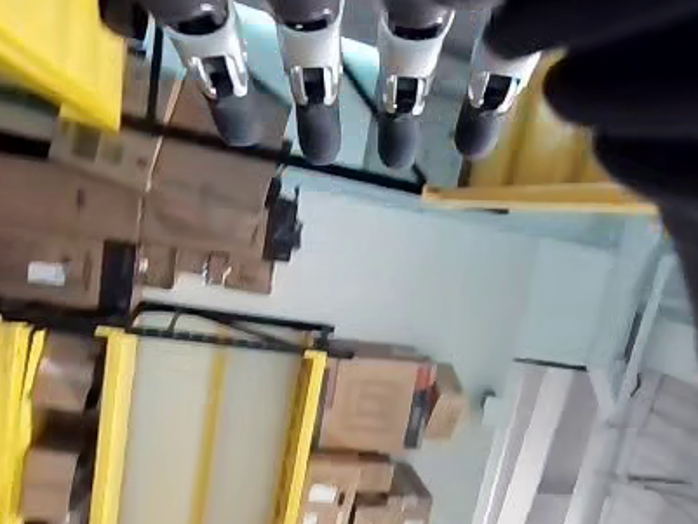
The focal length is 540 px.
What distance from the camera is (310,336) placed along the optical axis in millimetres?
2246

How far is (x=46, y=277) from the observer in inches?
68.71

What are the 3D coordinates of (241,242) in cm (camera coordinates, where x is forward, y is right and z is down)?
(184.6, -35.8, -5.9)

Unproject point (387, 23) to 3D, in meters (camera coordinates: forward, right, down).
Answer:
(0.161, 0.011, -0.067)

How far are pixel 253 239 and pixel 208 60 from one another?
170.8 centimetres

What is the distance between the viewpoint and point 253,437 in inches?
90.54

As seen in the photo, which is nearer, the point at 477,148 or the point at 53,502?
the point at 477,148

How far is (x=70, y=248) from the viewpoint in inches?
69.00

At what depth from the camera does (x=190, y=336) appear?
6.213 feet

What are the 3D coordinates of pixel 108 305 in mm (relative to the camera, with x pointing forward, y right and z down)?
(1791, -777, 147)

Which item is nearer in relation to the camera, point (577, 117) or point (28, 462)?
point (577, 117)

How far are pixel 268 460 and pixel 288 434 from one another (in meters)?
0.144

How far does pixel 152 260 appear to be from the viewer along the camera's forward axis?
6.015ft

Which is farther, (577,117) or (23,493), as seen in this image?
(23,493)

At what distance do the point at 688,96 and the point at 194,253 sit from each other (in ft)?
6.145

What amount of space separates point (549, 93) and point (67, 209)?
1876 mm

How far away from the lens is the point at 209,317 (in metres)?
2.034

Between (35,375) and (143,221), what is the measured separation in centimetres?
60.2

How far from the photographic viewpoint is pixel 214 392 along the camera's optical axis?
7.388 feet

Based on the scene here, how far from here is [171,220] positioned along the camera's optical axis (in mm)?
1823

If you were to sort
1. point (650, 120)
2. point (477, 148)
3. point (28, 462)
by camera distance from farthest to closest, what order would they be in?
point (28, 462)
point (477, 148)
point (650, 120)

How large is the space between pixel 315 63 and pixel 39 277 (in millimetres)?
1839

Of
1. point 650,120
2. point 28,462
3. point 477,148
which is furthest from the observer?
point 28,462
